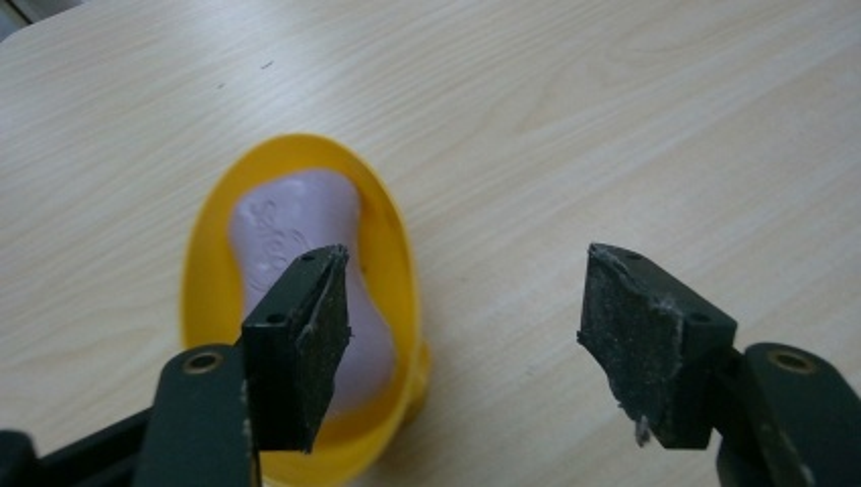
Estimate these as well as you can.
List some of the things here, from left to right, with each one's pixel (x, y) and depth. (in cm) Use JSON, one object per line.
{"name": "yellow soap dish", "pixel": [212, 299], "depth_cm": 14.8}
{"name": "purple soap bar", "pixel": [277, 222], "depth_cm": 15.1}

